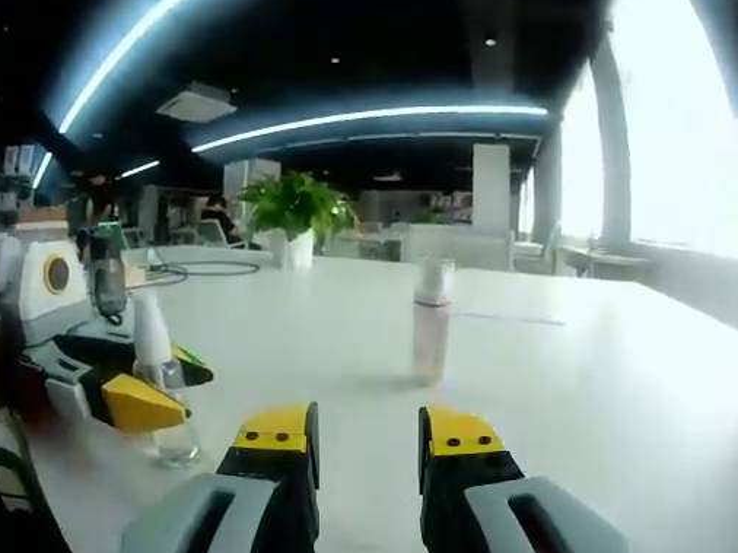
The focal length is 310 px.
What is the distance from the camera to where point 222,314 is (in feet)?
1.53

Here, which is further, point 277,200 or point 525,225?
point 525,225

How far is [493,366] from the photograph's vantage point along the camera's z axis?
315 millimetres

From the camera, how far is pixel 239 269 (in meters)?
0.91

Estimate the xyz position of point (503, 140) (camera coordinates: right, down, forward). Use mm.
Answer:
(2106, -2105, 4183)

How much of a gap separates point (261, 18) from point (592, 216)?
3.40 meters

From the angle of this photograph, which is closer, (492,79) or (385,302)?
(385,302)

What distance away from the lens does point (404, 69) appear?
2691 millimetres

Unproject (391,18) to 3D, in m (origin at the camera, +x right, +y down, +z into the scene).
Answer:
(0.170, -2.153, 1.922)

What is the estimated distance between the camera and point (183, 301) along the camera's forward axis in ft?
1.70

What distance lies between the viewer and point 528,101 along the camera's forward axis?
2.95 metres

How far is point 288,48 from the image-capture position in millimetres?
2325

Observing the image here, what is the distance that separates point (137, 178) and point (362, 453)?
242.25 inches

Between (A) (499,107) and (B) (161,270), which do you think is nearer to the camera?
(B) (161,270)

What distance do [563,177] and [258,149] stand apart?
458.9 cm

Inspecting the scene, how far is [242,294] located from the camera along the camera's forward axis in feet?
2.00

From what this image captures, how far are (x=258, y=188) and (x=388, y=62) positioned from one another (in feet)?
8.45

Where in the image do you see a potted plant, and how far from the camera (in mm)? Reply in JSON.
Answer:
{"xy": [285, 209], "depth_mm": 886}
